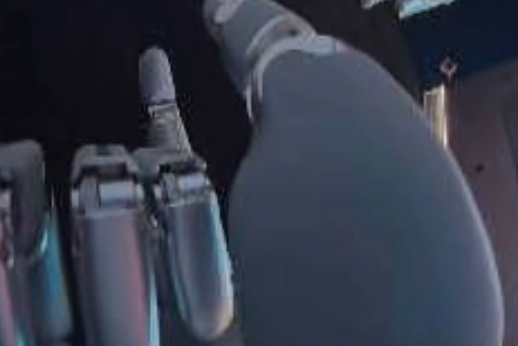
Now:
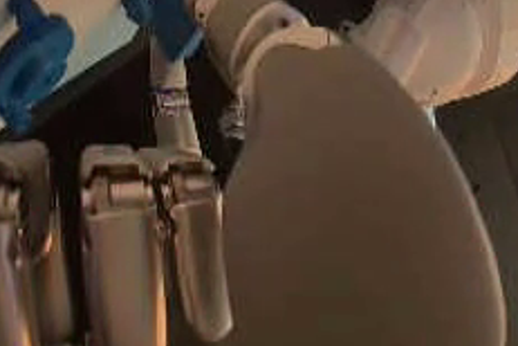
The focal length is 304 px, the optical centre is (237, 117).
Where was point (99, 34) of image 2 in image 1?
out of view
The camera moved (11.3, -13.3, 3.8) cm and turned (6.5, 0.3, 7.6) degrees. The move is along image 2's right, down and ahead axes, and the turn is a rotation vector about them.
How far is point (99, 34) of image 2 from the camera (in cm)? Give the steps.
Same point in image 1: out of view, so can't triangulate
Depth ~ 23.8 cm
